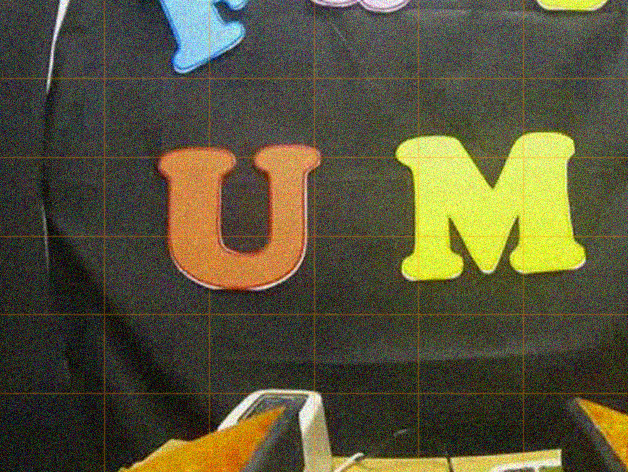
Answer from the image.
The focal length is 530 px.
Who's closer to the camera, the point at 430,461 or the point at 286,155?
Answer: point at 430,461
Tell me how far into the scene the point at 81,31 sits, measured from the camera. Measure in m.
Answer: 0.996
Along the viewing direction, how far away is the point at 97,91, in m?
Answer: 0.987
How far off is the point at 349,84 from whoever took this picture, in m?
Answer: 0.922
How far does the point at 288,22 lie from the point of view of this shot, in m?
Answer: 0.941
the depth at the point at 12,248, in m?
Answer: 0.870
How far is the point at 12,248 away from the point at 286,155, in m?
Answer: 0.576
